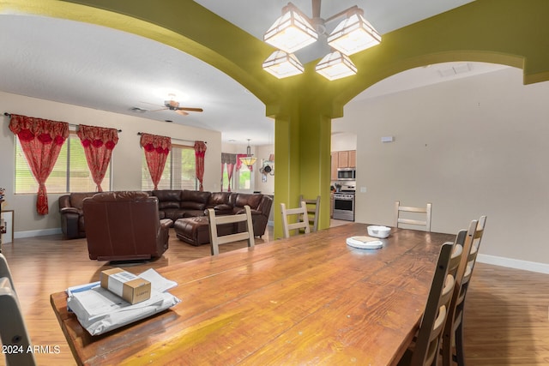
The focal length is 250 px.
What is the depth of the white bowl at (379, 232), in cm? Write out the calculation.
Edge pixels: (367, 231), (390, 233)
Physical span ≈ 19.2 cm
Apparent span = √((390 - 367)² + (233 - 231)²) = 23 px
Distance = focal length × physical span / apparent span = 250 × 19.2 / 23 = 208.7 cm
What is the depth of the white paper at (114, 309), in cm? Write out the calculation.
Edge pixels: (67, 309), (177, 283)
Physical span ≈ 35.6 cm
Apparent span = √((177 - 67)² + (309 - 283)²) = 113 px
Distance = focal length × physical span / apparent span = 250 × 35.6 / 113 = 78.8 cm
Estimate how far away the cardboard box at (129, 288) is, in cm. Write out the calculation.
Edge pixels: (101, 272), (150, 296)
Physical span ≈ 18.4 cm
Apparent span = √((150 - 101)² + (296 - 272)²) = 55 px
Distance = focal length × physical span / apparent span = 250 × 18.4 / 55 = 83.6 cm
